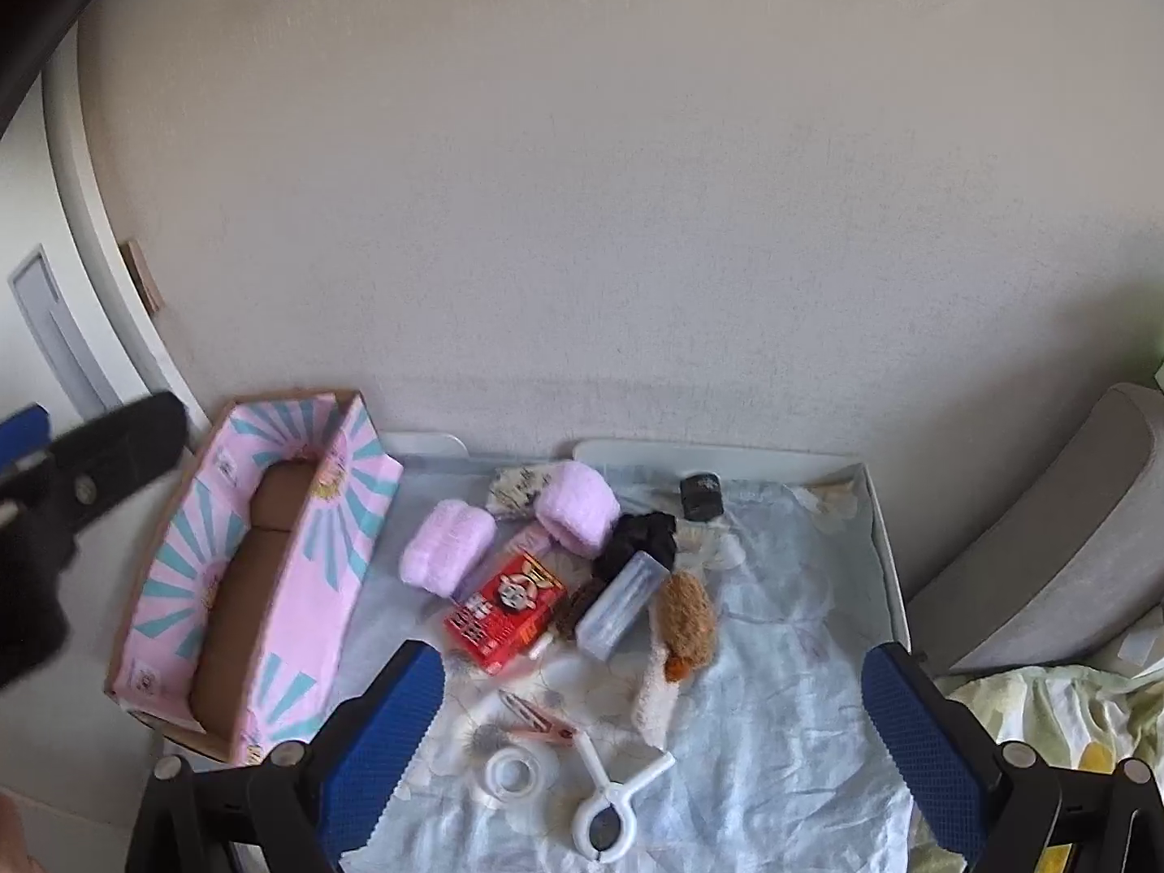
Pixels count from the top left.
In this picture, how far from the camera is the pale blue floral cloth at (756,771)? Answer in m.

0.286 metres

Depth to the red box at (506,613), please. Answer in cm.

31.8 centimetres

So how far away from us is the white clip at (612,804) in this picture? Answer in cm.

25.9 centimetres

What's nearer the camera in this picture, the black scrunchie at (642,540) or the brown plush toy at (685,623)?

the brown plush toy

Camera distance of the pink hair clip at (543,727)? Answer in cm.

29.5 centimetres

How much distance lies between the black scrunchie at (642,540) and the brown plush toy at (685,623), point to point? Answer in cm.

8.2 centimetres

